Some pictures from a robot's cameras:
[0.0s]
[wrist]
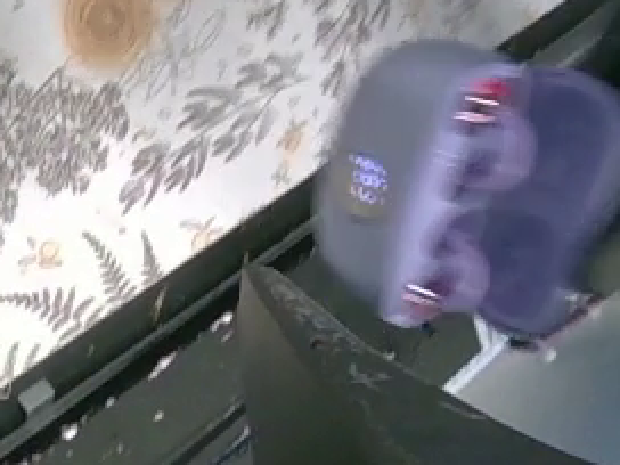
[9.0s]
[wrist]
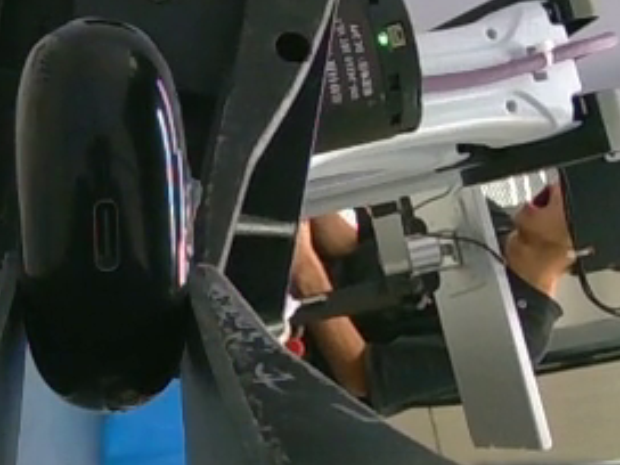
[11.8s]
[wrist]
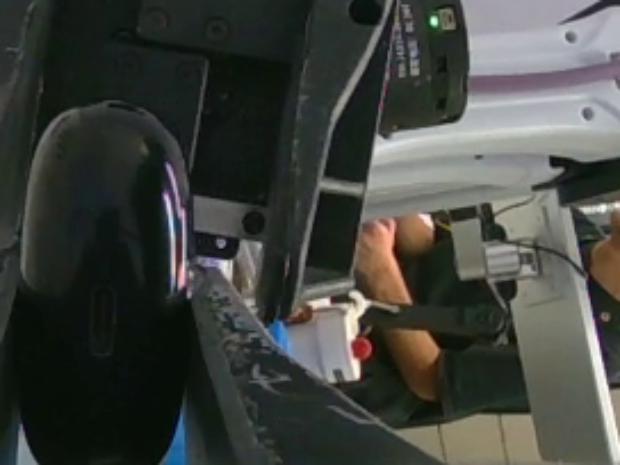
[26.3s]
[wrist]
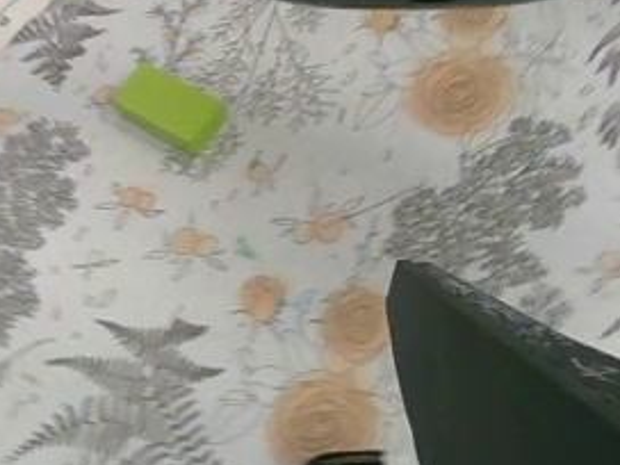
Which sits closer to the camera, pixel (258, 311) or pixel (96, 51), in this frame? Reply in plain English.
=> Looking at pixel (258, 311) and pixel (96, 51), what sits nearer the lens is pixel (258, 311).
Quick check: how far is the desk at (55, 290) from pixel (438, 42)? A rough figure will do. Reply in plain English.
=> Pixel (438, 42) lies at a distance from the desk at (55, 290) of about 195 mm.
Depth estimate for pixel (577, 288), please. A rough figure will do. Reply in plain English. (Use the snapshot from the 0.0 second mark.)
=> The depth of pixel (577, 288) is 215 mm.
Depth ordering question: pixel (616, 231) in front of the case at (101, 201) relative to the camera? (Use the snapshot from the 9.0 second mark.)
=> no
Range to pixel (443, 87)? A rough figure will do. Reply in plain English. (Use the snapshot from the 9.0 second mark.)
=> Pixel (443, 87) appears at a camera distance of 450 mm.
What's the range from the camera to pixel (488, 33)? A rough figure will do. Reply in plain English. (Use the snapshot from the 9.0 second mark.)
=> From where the picture was taken, pixel (488, 33) is about 469 mm away.
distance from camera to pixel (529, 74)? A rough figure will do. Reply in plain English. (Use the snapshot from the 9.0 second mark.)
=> The distance from the camera to pixel (529, 74) is 471 mm.
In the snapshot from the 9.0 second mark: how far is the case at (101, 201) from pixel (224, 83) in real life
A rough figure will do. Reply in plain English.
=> Taking depth into account, pixel (224, 83) and the case at (101, 201) are 92 mm apart.
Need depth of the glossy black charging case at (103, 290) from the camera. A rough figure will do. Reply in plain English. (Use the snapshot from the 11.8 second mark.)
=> The glossy black charging case at (103, 290) lies at roughly 118 mm from the camera.
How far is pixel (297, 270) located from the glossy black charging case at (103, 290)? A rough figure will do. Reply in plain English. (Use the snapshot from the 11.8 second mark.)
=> The distance separating pixel (297, 270) and the glossy black charging case at (103, 290) is roughly 60 mm.
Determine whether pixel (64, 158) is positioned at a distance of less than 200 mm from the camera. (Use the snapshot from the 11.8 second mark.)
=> yes
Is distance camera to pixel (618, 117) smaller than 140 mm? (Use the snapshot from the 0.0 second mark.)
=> no
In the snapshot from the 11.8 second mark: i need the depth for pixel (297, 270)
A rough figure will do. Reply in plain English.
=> The z-distance from the camera to pixel (297, 270) is 174 mm.
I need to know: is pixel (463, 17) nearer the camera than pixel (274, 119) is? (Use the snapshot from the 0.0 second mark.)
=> no
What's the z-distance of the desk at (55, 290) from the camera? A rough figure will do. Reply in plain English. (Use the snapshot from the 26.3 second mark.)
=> The camera sees the desk at (55, 290) at a depth of 419 mm.
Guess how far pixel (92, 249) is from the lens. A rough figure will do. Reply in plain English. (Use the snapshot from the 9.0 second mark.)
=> Pixel (92, 249) sits 117 mm from the camera.
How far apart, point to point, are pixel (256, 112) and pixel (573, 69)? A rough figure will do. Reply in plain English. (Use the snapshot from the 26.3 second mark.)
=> Taking depth into account, pixel (256, 112) and pixel (573, 69) are 128 mm apart.
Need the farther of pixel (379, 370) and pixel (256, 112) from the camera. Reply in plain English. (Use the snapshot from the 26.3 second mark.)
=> From the camera's viewpoint, the farther of pixel (379, 370) and pixel (256, 112) is pixel (256, 112).
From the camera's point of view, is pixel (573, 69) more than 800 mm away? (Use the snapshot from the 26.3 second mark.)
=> no
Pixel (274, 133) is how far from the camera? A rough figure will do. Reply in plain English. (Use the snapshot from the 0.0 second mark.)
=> Seen from the camera, pixel (274, 133) lies at a depth of 430 mm.
